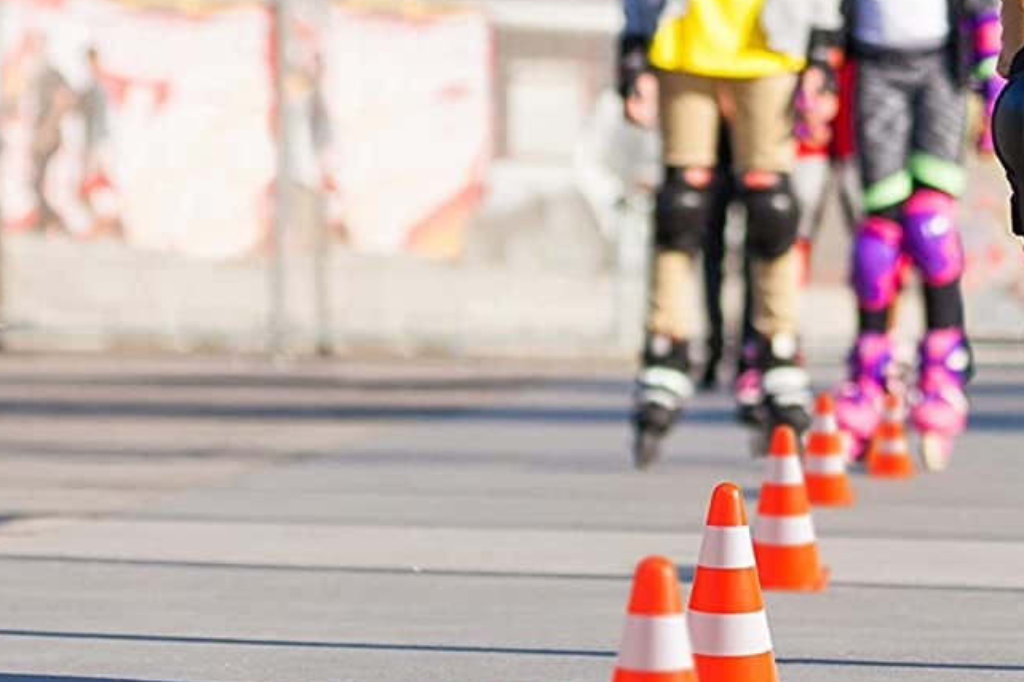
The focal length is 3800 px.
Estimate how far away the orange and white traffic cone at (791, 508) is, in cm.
604.3
